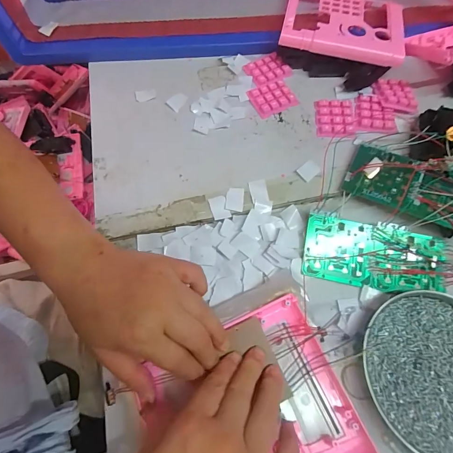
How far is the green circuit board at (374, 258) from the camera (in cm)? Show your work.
Edges: (303, 245), (443, 266)
Physical span ≈ 15.3 cm
Span in the image = √((443 − 303)² + (266 − 245)²) = 142 px
Focal length ≈ 320 px
Depth = focal length × physical span / span in the image = 320 × 15.3 / 142 = 34.5 cm
